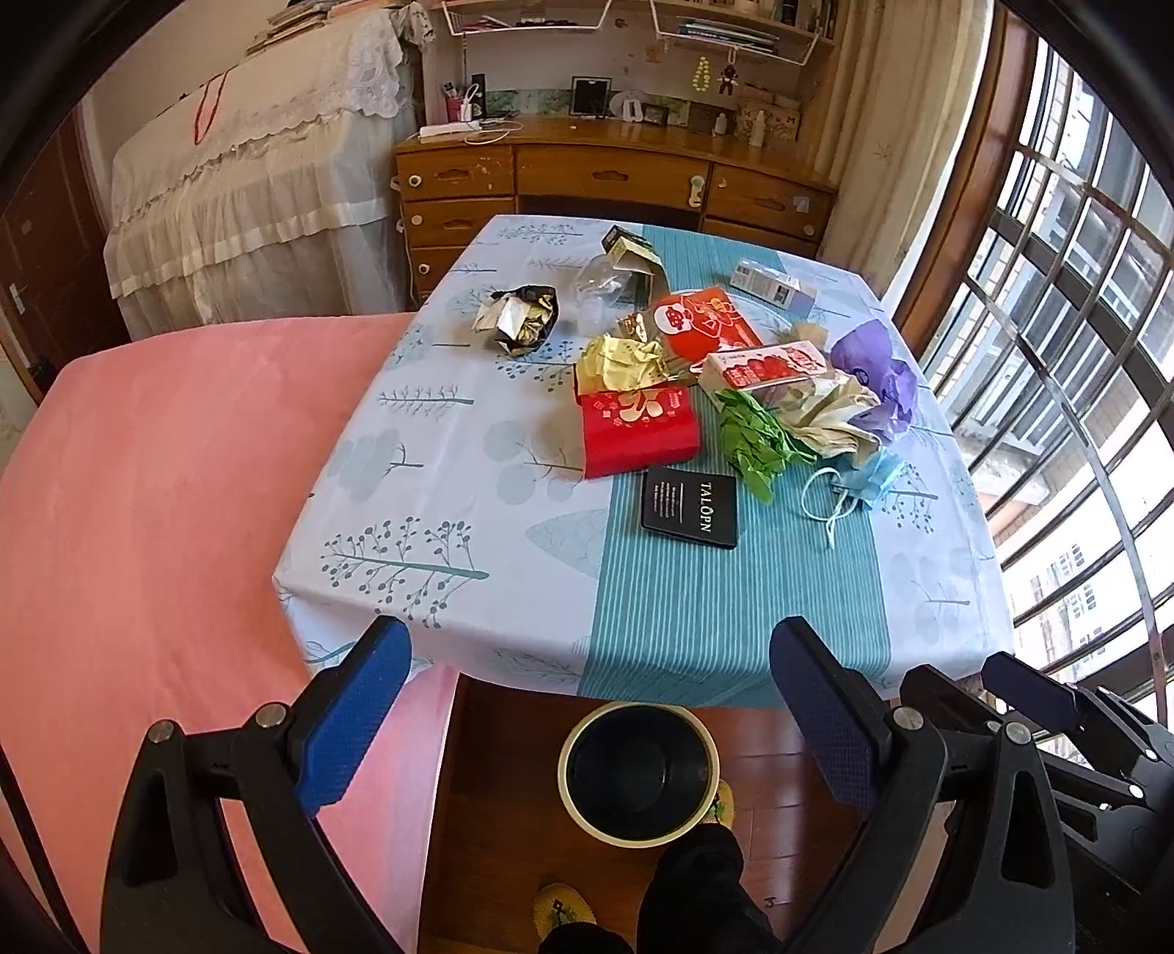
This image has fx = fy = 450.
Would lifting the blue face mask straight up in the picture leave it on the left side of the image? no
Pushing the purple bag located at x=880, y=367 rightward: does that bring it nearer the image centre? no
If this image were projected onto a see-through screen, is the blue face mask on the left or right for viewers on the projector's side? right
